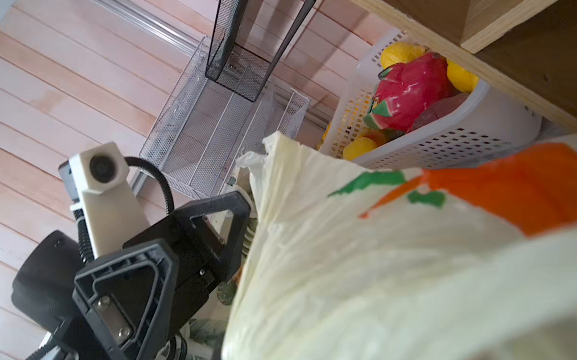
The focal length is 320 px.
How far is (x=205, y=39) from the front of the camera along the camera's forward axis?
0.728 metres

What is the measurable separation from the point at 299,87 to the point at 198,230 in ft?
2.251

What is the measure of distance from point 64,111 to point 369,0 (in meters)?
0.788

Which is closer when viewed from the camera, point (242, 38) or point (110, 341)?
point (110, 341)

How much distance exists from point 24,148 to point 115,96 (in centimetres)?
24.2

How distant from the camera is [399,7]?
219 millimetres

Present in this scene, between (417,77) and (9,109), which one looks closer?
(417,77)

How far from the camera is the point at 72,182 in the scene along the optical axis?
21.8 cm

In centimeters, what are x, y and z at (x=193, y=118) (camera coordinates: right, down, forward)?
(-22.7, -13.5, 71.5)

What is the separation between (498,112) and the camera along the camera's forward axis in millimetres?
332

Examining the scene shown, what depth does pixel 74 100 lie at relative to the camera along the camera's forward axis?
722 mm

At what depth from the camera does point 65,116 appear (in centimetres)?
70.9

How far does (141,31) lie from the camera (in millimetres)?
808

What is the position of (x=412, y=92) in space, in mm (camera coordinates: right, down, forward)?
(162, -113, 468)

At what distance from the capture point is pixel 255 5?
2.198 feet

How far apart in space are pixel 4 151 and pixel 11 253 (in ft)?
0.742

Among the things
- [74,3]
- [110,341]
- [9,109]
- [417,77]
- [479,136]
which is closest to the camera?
[110,341]

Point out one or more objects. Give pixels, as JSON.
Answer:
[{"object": "bag", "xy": [391, 281]}]
